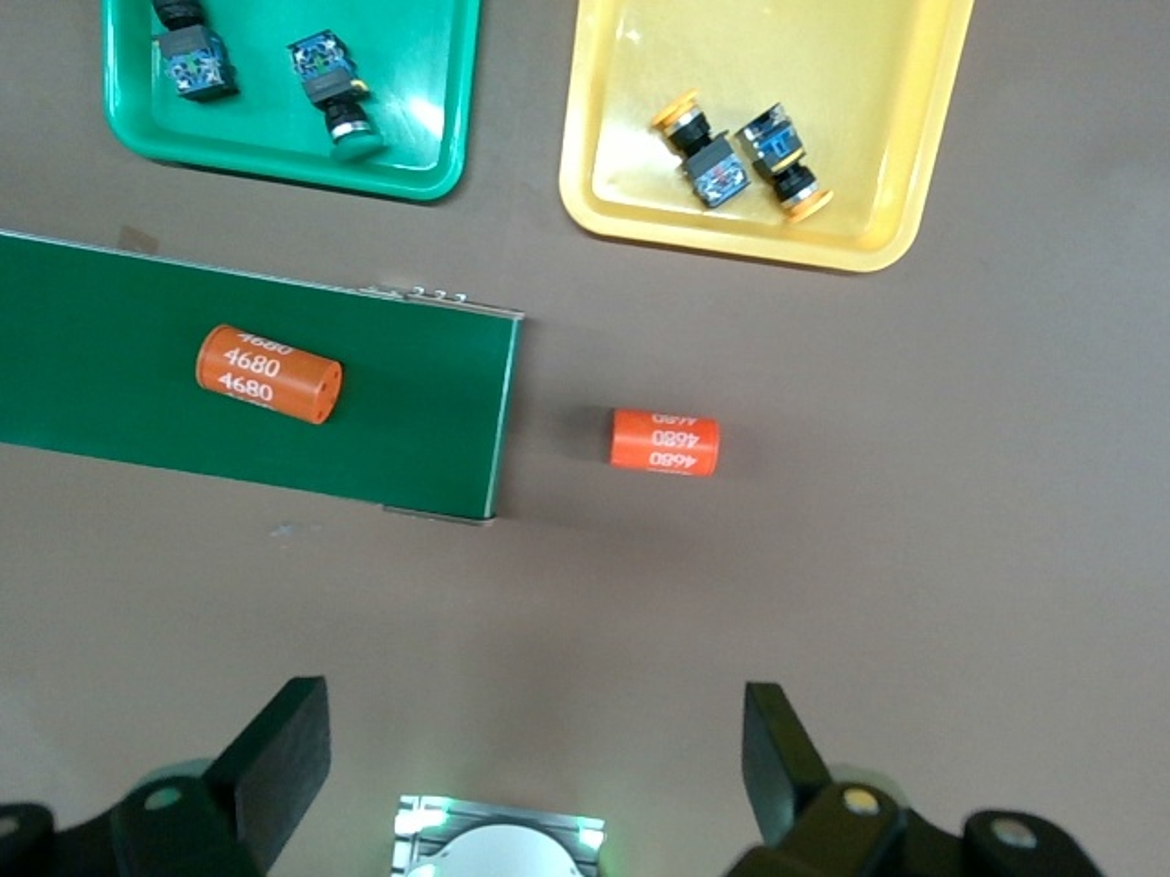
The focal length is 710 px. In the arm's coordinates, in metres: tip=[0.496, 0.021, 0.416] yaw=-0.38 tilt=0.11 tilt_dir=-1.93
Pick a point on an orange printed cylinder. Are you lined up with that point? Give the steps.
Orange printed cylinder: at (245, 366)
Where the gripper would land: (569, 396)
Offset right in the image ≈ -0.217 m
Offset up in the image ≈ 0.038 m
Image right, in the arm's axes = (cos(yaw), sin(yaw)) = (cos(-0.38), sin(-0.38)) = (0.929, -0.371)
Image up, in the arm's axes = (-sin(yaw), cos(yaw)) = (0.371, 0.929)
Move = offset right × image right + offset up × image up = -0.217 × (0.929, -0.371) + 0.038 × (0.371, 0.929) = (-0.187, 0.116) m
New position = tip + move = (0.496, 0.021) + (-0.187, 0.116) = (0.309, 0.137) m
Length of the move = √((-0.187)² + 0.116²) = 0.220 m
Lined up (within 0.02 m)? 0.220 ≥ 0.02, so no
